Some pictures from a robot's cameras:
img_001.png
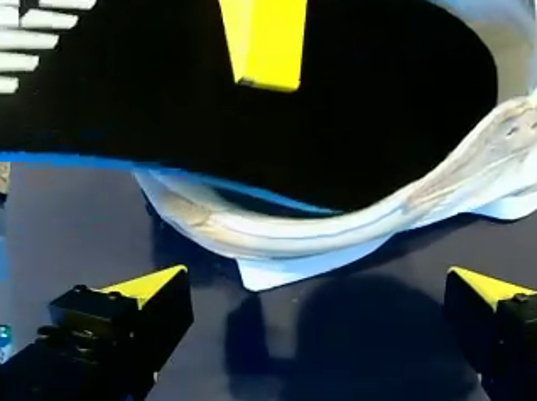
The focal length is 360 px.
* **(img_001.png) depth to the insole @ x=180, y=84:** 7.9 centimetres
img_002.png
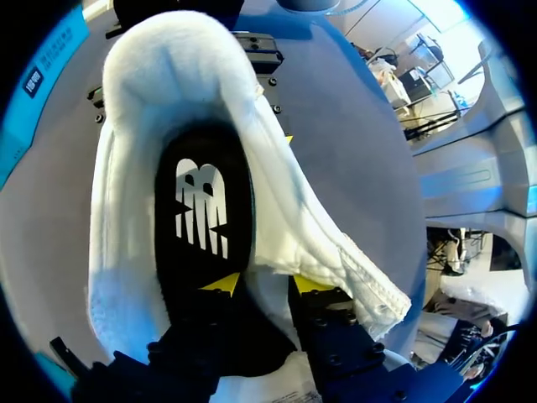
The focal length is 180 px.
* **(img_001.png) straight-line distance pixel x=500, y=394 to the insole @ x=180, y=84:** 10.8 centimetres
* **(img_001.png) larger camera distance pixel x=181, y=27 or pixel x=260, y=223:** Pixel x=260, y=223
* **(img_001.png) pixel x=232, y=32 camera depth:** 8.6 centimetres
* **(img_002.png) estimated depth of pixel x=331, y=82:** 19.0 centimetres
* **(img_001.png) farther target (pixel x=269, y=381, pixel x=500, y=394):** Pixel x=269, y=381
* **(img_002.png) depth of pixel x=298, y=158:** 16.0 centimetres
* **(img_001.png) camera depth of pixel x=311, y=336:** 18.5 centimetres
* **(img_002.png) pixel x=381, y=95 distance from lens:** 22.6 centimetres
